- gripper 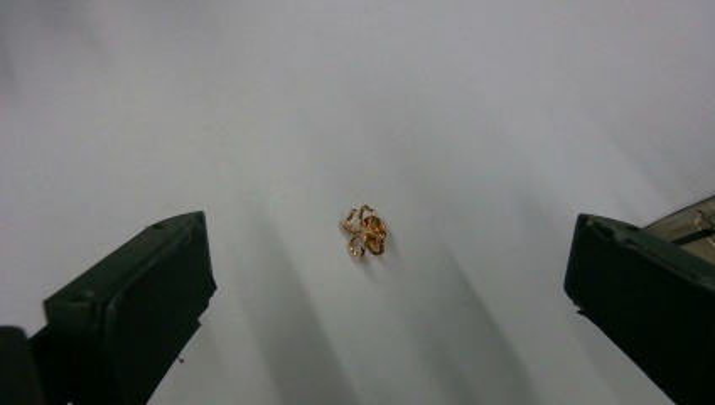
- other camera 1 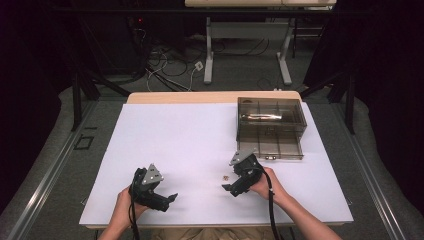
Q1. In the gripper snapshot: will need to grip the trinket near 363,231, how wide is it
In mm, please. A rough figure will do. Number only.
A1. 12

